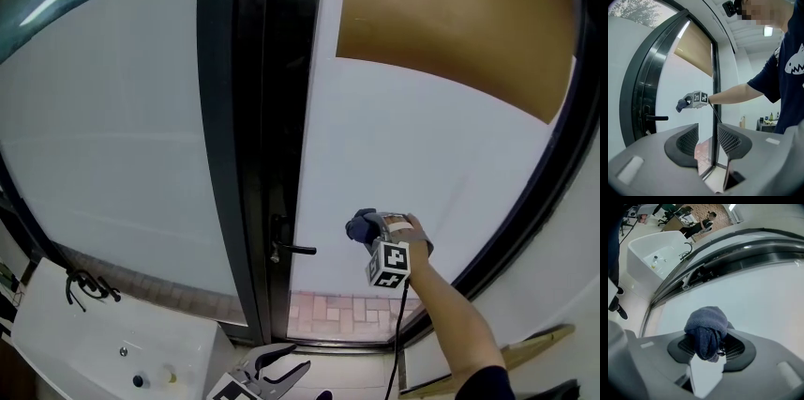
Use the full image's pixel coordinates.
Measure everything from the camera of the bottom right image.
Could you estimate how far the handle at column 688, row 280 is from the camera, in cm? 17.2 cm
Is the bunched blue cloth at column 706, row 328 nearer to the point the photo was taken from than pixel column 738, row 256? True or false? True
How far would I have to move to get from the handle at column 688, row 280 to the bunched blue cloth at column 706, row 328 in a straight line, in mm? 152 mm
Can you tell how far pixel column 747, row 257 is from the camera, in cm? 15.1 cm
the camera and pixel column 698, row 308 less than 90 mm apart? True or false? False
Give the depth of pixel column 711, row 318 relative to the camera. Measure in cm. 8.2 cm
